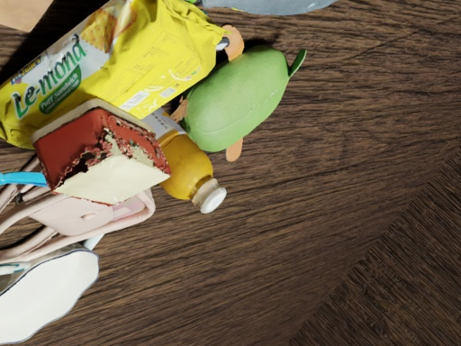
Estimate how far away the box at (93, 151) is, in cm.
86.0
